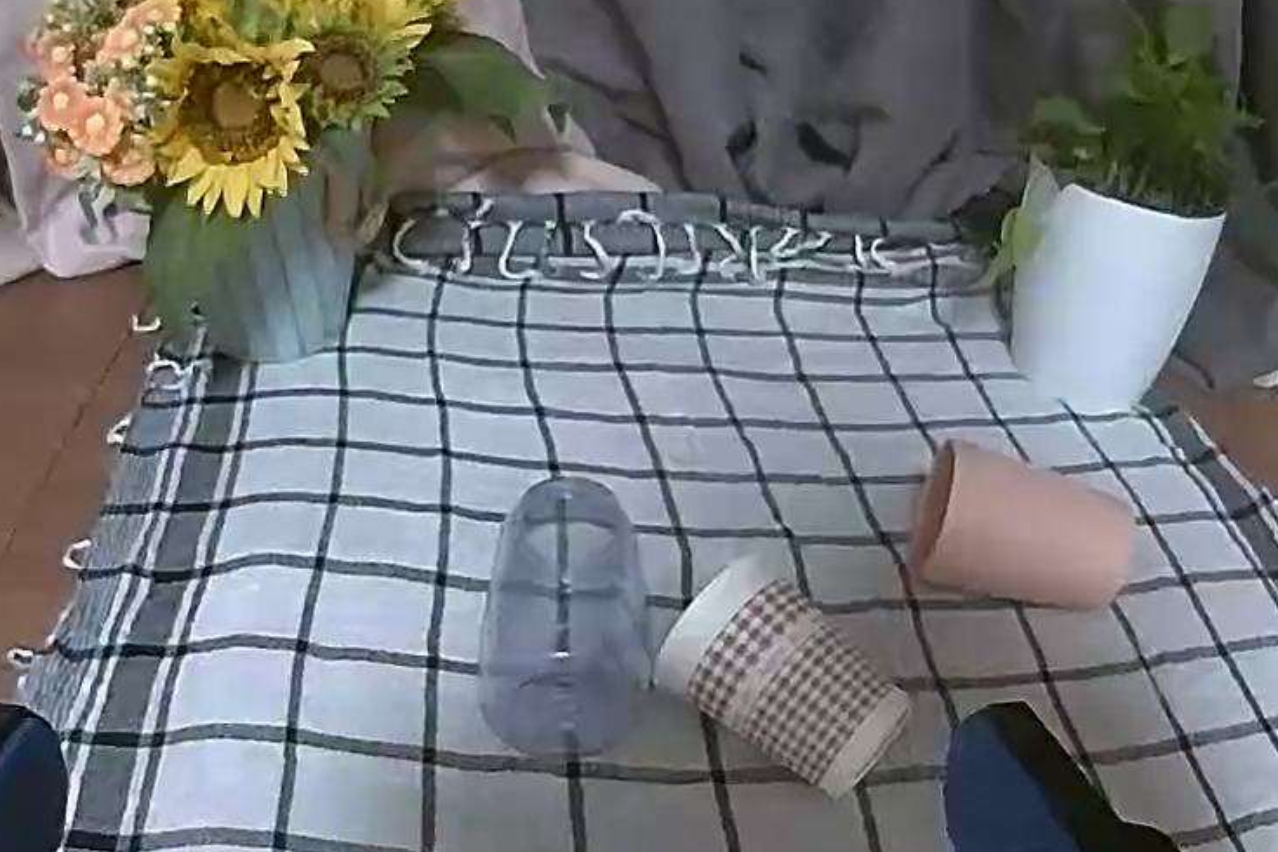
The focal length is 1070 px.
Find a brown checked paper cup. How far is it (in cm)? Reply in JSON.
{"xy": [753, 652], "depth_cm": 41.0}
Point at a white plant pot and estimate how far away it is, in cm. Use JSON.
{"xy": [1101, 299], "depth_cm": 60.6}
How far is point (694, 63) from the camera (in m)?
0.719
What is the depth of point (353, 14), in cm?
55.2
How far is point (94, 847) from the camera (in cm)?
38.7
